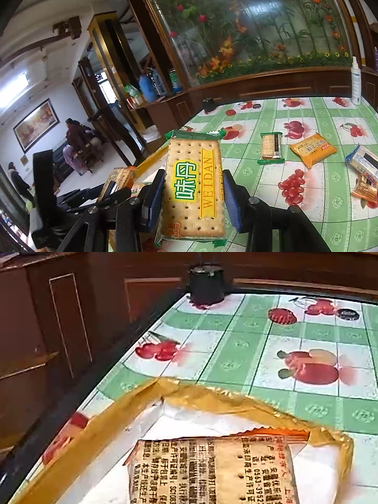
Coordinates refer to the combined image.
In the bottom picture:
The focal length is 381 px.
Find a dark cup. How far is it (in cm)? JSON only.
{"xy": [206, 283], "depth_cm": 57.8}
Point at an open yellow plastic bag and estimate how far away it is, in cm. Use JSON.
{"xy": [86, 449], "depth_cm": 28.1}
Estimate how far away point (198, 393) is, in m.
0.328
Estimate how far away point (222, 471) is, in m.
0.121
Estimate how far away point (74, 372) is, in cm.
150.1
